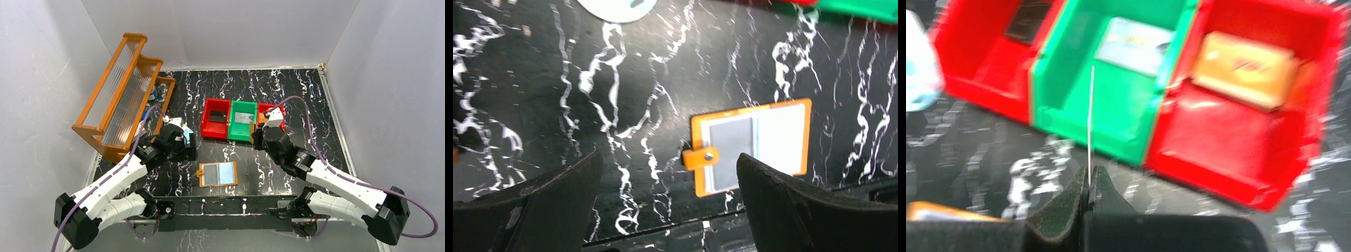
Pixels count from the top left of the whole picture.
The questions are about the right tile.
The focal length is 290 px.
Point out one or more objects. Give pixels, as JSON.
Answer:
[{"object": "thin credit card", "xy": [1091, 115]}]

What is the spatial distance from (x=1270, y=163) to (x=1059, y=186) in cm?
21.0

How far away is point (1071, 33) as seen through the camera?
0.955 feet

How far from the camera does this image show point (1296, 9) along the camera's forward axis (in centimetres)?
26.8

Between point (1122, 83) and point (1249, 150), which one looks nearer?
point (1249, 150)

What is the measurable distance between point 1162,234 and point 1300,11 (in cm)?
29.8

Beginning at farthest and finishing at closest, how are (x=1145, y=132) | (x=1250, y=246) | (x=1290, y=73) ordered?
1. (x=1290, y=73)
2. (x=1145, y=132)
3. (x=1250, y=246)

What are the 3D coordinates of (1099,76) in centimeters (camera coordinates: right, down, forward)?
(-3.4, -5.7, 33.9)

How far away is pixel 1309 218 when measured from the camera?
28.6 cm

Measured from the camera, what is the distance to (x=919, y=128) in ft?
1.105

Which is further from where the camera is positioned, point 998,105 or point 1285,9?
point 998,105

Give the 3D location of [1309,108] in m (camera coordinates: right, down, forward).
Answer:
(0.144, -0.014, 0.244)

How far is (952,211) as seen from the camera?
0.991 feet

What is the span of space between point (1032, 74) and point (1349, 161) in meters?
0.317

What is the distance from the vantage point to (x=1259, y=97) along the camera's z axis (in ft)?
1.006

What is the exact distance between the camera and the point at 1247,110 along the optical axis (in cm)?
31.8

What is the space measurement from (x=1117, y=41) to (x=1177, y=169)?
0.170 metres

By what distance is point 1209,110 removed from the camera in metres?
0.320
